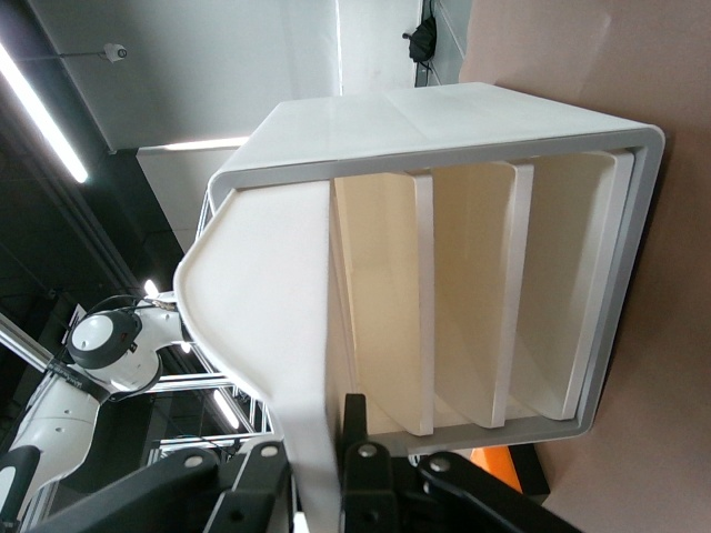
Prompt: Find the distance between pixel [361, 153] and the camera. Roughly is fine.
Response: It's 0.27 m away.

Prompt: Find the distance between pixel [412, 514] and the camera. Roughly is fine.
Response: It's 0.11 m away.

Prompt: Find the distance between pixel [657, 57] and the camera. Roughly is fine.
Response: It's 0.28 m away.

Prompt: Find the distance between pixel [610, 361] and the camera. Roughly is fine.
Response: It's 0.36 m away.

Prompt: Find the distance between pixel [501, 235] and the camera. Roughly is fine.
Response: It's 0.32 m away.

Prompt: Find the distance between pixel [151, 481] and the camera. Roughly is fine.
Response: It's 0.10 m away.

